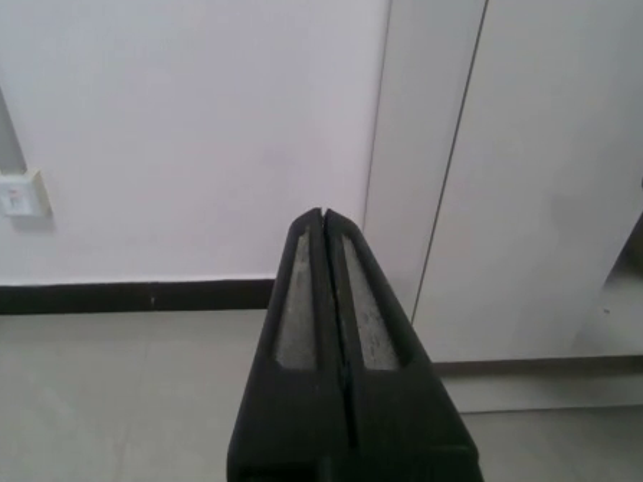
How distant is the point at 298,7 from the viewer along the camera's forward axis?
2.306 ft

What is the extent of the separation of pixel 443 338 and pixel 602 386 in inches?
16.62

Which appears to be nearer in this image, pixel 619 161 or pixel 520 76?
pixel 520 76

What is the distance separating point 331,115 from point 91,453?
2.262 ft

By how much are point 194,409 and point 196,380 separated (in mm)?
58

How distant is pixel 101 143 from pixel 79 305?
35.5 cm

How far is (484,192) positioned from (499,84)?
0.128 meters

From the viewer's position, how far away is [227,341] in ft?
3.003

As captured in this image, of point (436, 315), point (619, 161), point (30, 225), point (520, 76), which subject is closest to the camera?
point (520, 76)

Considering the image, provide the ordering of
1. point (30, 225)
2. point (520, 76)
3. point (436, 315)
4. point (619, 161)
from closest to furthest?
point (520, 76)
point (619, 161)
point (436, 315)
point (30, 225)

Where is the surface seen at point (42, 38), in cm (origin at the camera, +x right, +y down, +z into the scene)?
(-41.7, -30.3, 66.4)

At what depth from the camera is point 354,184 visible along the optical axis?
87.4 centimetres

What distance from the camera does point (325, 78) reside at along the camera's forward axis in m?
0.762

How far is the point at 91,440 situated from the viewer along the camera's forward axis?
2.450ft

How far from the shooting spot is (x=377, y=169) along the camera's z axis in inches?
31.44

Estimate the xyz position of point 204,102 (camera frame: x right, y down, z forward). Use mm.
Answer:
(-192, -226, 753)

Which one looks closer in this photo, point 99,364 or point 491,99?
point 491,99

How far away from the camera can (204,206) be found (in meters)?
0.852

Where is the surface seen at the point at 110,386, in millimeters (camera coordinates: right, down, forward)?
(-388, 266, 821)

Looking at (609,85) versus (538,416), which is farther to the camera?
(538,416)

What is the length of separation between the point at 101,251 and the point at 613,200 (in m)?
0.834

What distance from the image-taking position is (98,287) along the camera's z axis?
89.7cm

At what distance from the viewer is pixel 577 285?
2.306 feet
